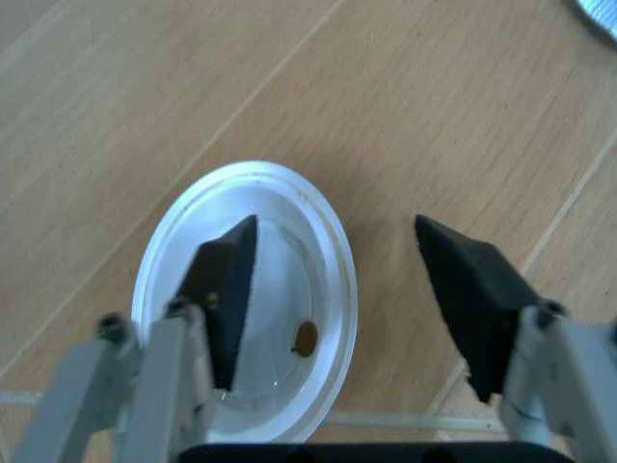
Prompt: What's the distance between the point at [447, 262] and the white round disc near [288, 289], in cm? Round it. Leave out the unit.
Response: 6

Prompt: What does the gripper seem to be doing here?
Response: It seems to be reaching down with open jaws to grasp the rim of the white round object.

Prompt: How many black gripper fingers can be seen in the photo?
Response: There are two black gripper fingers.

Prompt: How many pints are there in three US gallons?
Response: There are 24 pints in three US gallons.

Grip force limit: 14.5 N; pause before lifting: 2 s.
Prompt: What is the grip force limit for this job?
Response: 14.5 N

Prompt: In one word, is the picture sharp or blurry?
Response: Blurry

